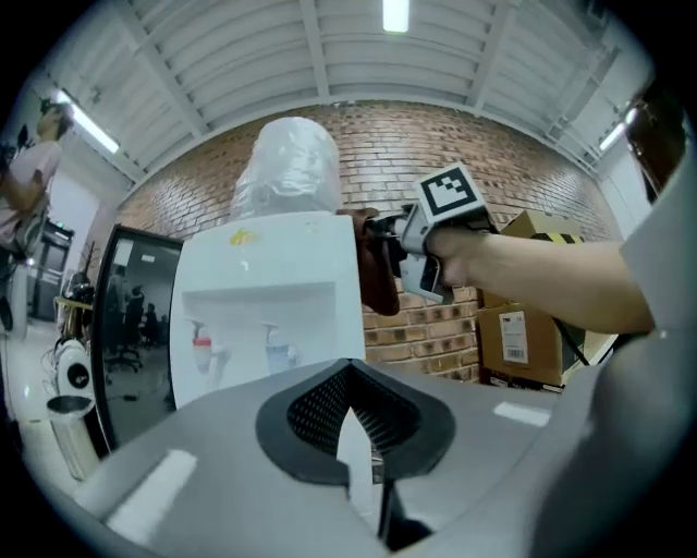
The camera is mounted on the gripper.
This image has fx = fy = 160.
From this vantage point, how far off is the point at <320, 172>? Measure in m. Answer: Estimated at 0.34 meters.
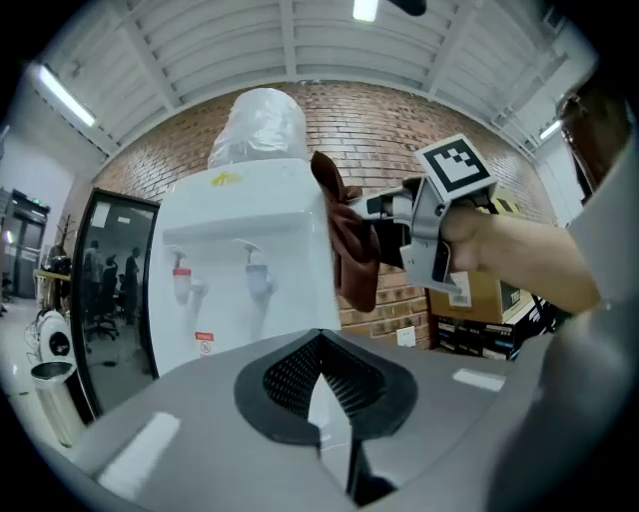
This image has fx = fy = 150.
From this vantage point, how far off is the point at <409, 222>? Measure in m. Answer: Estimated at 0.14 meters.
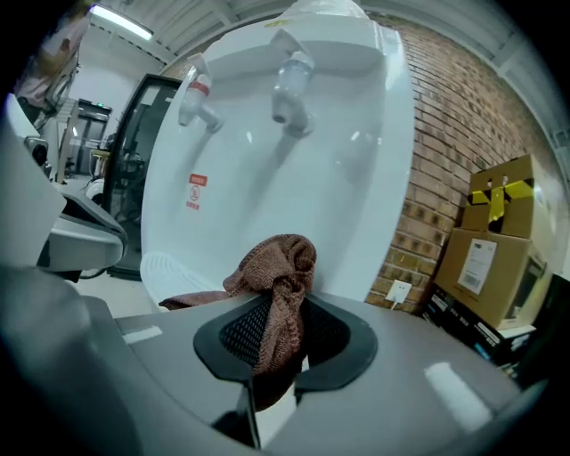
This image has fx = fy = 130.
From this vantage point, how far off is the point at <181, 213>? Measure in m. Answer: Estimated at 0.16 meters.
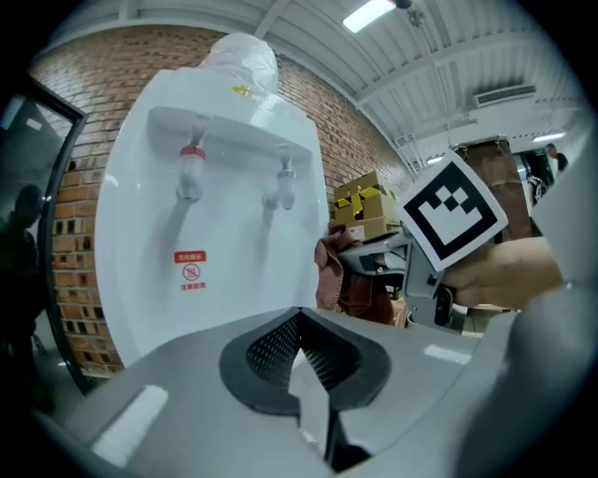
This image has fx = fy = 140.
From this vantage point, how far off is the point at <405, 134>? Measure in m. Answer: Estimated at 2.11 meters.
